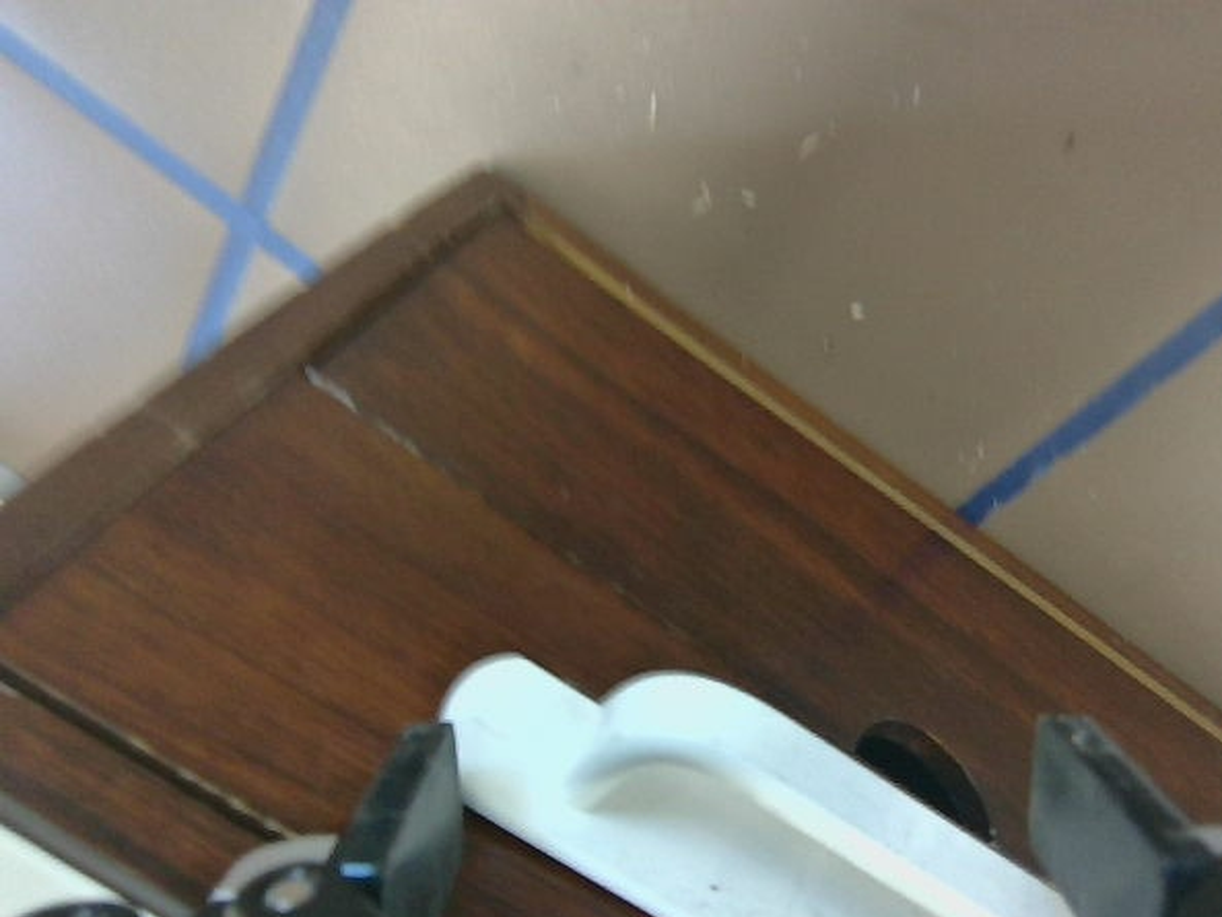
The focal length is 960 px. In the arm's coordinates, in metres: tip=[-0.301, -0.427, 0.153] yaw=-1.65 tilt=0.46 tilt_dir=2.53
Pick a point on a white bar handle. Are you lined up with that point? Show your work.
White bar handle: pixel (701, 775)
Going straight down, the gripper lands at: (745, 726)
Offset right in the image ≈ -0.005 m
Offset up in the image ≈ 0.001 m
Image right, in the arm's axes = (cos(yaw), sin(yaw)) = (cos(-1.65), sin(-1.65)) = (-0.079, -0.997)
Image up, in the arm's axes = (-sin(yaw), cos(yaw)) = (0.997, -0.079)
Move = offset right * image right + offset up * image up = -0.005 * (-0.079, -0.997) + 0.001 * (0.997, -0.079) = (0.001, 0.005) m
New position = tip + move = (-0.301, -0.427) + (0.001, 0.005) = (-0.300, -0.422) m
Distance to move = sqrt(0.001^2 + 0.005^2) = 0.005 m
Lined up (within 0.02 m)? 0.005 < 0.02, so yes
